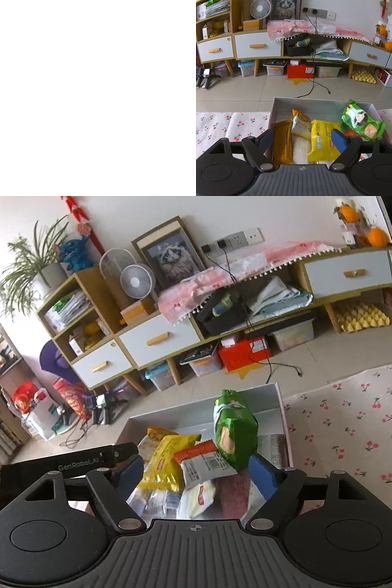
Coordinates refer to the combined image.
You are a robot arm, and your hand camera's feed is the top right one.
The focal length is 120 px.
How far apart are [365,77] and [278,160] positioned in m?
1.220

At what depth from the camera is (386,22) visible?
0.843m

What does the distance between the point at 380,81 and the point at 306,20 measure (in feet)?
3.355

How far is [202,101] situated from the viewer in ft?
2.564

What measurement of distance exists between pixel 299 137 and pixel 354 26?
4.066ft

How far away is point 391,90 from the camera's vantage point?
1022 mm

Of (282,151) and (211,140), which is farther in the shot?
(211,140)

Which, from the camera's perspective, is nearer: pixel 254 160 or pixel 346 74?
pixel 254 160

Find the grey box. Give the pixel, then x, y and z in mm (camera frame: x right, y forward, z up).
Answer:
(319,104), at (58, 272, -14)

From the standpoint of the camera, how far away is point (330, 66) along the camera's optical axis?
97.8 centimetres

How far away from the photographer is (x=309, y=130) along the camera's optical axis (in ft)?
0.736

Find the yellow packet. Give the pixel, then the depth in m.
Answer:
(322, 138), 0.190 m

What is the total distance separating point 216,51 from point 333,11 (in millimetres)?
1089

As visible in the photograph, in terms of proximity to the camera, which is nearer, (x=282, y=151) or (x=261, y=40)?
(x=282, y=151)

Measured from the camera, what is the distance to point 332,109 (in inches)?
10.99

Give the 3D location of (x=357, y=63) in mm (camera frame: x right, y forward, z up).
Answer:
(558, 942, 315)

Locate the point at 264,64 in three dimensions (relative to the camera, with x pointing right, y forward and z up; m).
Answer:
(-0.238, 0.948, 0.270)

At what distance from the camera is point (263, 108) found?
77.7cm

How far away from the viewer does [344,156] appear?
2.60 inches
